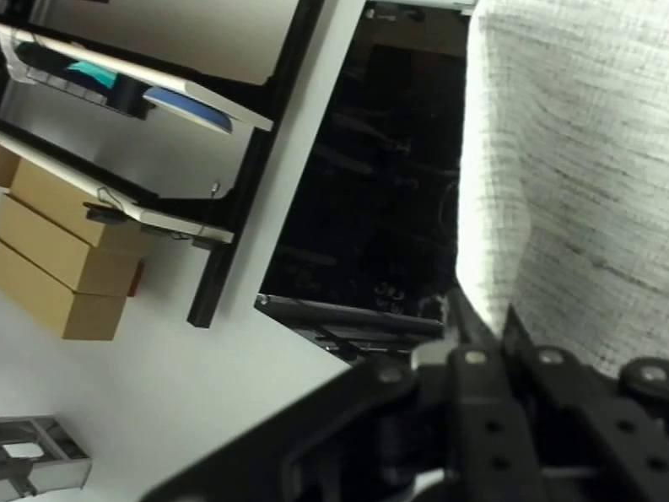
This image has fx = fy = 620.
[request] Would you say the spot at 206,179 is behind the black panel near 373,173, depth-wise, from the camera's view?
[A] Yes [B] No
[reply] [A]
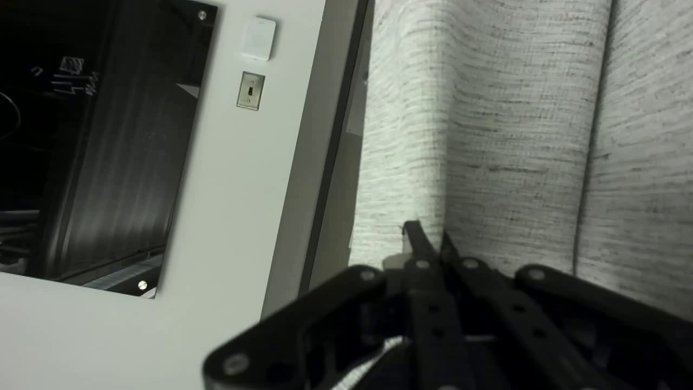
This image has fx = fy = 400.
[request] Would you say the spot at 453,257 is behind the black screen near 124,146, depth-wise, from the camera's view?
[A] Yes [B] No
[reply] [B]
